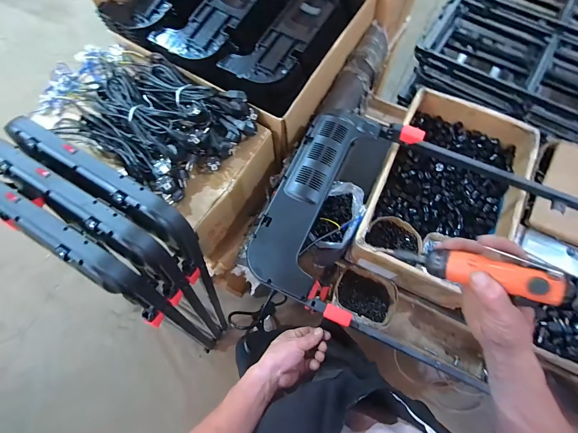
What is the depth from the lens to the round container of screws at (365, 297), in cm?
83.3
